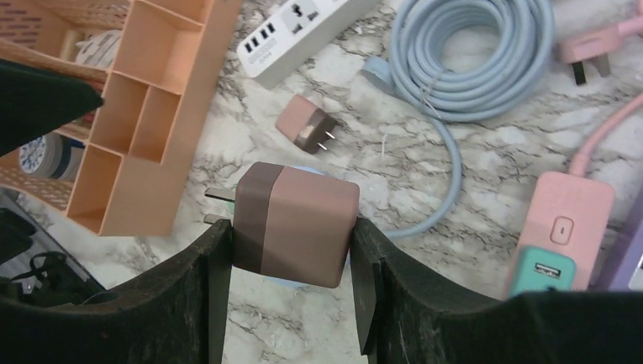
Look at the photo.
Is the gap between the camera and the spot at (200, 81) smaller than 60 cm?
yes
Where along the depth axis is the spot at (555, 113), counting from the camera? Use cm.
~27.9 cm
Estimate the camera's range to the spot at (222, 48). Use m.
~0.420 m
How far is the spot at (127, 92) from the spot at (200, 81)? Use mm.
~78 mm
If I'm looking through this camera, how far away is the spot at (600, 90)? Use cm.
~27.0 cm
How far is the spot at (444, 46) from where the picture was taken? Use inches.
~12.5 in
